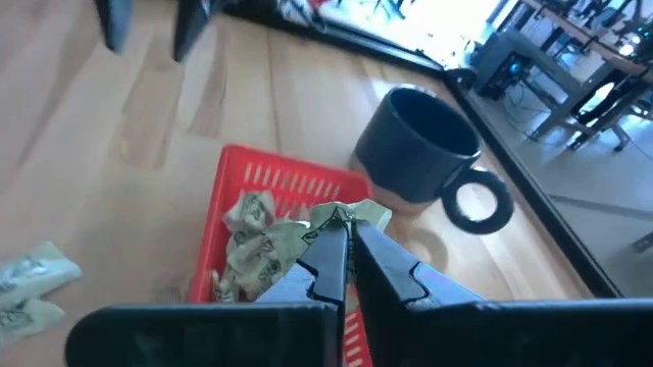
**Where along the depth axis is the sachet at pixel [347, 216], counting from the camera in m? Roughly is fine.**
0.11 m

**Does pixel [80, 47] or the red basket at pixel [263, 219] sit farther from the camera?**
pixel [80, 47]

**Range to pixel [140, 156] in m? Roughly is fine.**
0.26 m

